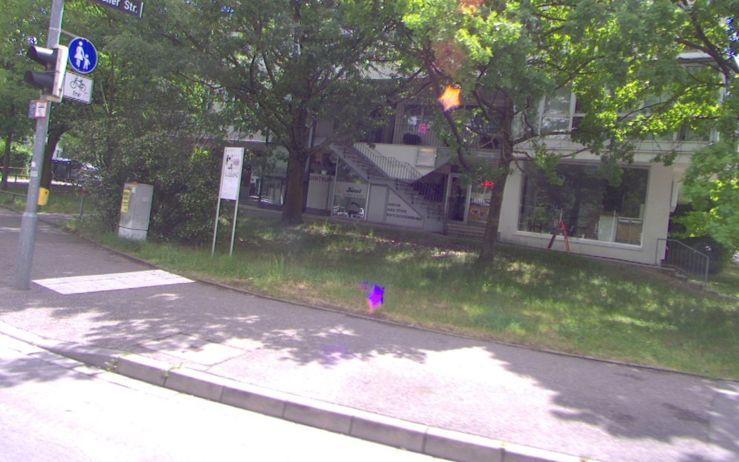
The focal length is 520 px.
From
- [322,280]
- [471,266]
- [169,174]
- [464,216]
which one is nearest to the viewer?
[322,280]

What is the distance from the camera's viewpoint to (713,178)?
763 centimetres

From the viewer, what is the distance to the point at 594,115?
49.9ft

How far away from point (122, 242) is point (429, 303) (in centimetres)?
593

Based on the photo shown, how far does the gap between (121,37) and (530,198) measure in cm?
1843

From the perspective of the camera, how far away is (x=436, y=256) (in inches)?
553

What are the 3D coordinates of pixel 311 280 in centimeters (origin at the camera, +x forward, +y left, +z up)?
(860, 93, -77)

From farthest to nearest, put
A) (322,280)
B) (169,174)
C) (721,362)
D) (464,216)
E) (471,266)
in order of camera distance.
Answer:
1. (464,216)
2. (471,266)
3. (169,174)
4. (322,280)
5. (721,362)

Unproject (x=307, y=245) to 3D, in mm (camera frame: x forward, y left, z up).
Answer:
(13610, 1600, -364)

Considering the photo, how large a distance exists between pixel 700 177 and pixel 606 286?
4944 mm

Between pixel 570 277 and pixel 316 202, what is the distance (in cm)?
1762

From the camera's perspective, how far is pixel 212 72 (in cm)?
1001

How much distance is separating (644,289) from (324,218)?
1474 cm

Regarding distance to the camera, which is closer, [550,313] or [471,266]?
[550,313]

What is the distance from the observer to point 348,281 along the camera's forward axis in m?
8.98

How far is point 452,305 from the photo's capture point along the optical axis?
26.5ft

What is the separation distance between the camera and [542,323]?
7365 mm

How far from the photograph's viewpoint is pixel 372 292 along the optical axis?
8173 mm

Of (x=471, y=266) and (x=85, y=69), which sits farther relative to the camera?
(x=471, y=266)

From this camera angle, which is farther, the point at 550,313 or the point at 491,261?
the point at 491,261

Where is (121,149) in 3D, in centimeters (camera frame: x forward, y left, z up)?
(1025, 478, 152)

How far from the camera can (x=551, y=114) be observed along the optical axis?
19608mm

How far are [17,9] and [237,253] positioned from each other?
600cm
